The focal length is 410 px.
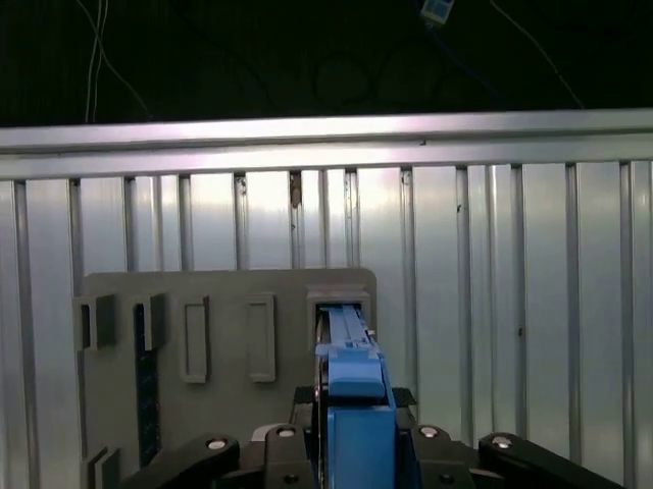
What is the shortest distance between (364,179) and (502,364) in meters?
0.169

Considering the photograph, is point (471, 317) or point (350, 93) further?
point (350, 93)

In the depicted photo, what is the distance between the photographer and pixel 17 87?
1.135 meters

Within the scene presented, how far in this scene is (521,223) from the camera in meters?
0.296

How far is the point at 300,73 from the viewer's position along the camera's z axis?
1.132m

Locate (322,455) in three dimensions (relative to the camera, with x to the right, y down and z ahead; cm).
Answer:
(0.0, 6.7, 13.1)

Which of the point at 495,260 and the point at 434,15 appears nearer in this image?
the point at 495,260

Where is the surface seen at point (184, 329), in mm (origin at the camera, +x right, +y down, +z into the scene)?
(-95, 55, 275)

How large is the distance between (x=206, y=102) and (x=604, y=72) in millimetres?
1131

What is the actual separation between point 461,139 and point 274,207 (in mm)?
144

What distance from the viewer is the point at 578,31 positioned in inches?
44.46

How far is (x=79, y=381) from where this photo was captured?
0.293 meters

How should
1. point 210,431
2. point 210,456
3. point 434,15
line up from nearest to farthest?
point 210,456 < point 210,431 < point 434,15

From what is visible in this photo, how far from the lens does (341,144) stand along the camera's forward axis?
0.292m

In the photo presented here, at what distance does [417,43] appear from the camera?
1.127 m

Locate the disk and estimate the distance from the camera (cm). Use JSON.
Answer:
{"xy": [352, 392], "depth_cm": 13.1}

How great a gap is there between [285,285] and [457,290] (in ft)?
0.411

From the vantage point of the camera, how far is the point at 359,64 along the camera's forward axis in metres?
1.130
